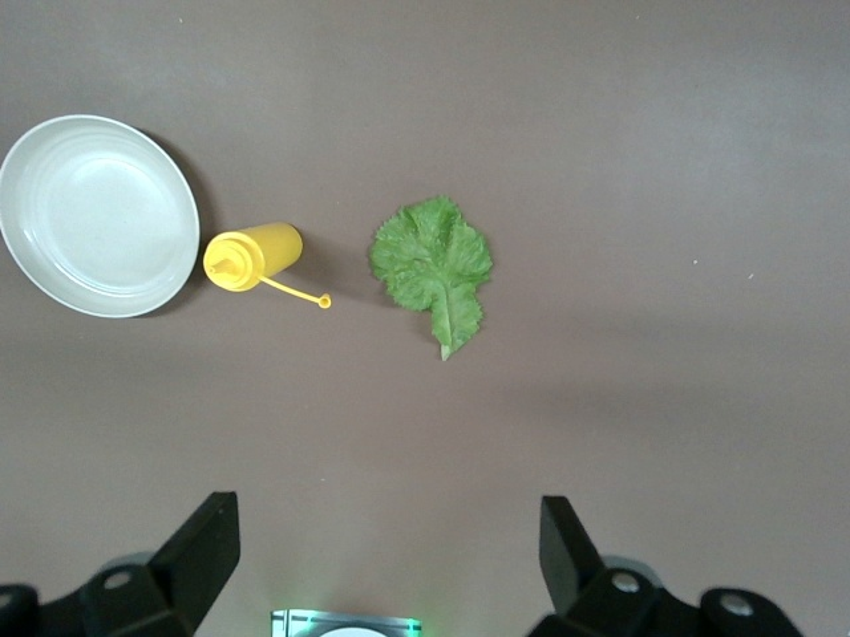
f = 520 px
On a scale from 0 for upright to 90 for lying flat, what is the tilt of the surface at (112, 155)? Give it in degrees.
76
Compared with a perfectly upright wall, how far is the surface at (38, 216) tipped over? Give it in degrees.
68
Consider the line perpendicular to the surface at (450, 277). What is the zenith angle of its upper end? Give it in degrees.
4
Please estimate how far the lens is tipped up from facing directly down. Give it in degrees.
15
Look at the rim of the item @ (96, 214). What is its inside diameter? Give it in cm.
18.5
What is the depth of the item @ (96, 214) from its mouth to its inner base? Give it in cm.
2.0
